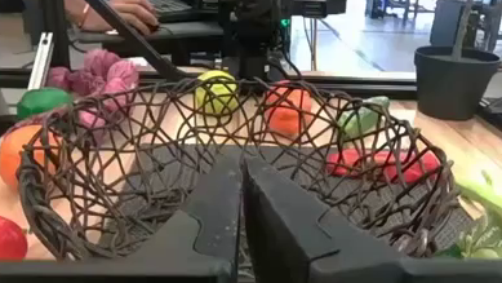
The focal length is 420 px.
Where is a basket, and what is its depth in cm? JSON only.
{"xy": [140, 140], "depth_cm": 45.8}
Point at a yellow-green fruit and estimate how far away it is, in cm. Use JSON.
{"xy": [217, 101], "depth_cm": 64.2}
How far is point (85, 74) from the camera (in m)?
0.724
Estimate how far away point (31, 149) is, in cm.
30.2
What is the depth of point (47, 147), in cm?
32.3
